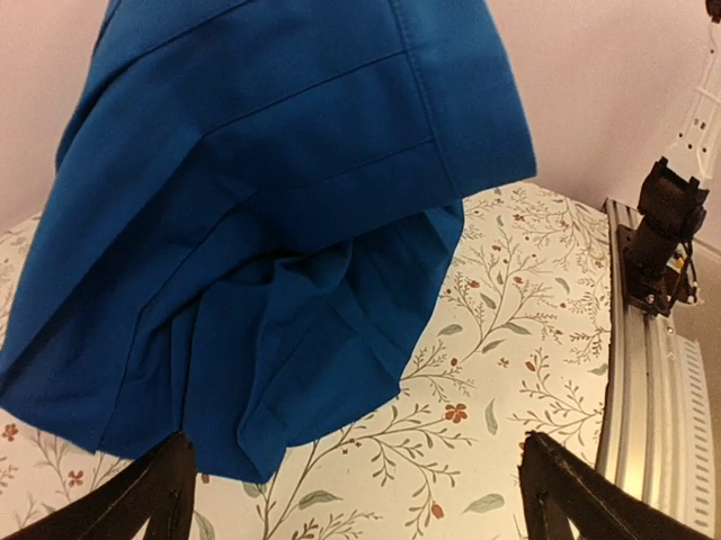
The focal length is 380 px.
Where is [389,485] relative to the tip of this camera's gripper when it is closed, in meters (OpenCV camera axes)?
(0.020, 0.089, 0.123)

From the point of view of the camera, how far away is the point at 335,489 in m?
0.213

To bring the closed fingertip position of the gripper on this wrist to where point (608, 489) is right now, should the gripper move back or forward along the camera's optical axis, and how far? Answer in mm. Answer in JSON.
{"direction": "back", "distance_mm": 35}

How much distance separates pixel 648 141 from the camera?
20.20 inches

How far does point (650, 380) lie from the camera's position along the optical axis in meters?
0.285

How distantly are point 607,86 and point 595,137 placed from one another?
0.097 m

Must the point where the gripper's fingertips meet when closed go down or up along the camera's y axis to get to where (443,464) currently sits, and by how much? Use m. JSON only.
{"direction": "down", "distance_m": 0.082}

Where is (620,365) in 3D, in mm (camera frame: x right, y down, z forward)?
(253, 96, 301)

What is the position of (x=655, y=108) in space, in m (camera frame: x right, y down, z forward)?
(0.503, -0.264, 0.475)

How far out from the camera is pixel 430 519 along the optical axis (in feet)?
0.655

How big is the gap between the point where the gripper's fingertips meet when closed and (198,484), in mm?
173

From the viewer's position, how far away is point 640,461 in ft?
0.728

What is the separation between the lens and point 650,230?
1.265ft

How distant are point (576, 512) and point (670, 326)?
0.428 meters

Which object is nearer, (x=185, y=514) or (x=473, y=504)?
(x=185, y=514)

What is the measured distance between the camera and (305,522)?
0.635 ft

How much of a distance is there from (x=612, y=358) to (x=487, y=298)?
14.3cm

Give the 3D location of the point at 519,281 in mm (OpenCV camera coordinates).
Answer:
(176, 18, 390)

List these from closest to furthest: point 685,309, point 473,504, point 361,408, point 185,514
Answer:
point 185,514 < point 473,504 < point 361,408 < point 685,309

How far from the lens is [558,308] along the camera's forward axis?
0.360 meters

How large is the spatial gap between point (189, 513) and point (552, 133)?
2.308 ft

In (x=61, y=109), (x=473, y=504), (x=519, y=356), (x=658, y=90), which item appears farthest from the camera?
(x=658, y=90)

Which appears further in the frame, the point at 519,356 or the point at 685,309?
the point at 685,309

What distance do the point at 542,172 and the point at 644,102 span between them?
0.235 meters

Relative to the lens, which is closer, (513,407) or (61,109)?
(513,407)

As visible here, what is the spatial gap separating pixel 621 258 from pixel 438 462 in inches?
15.47

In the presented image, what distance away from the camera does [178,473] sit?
0.269 feet
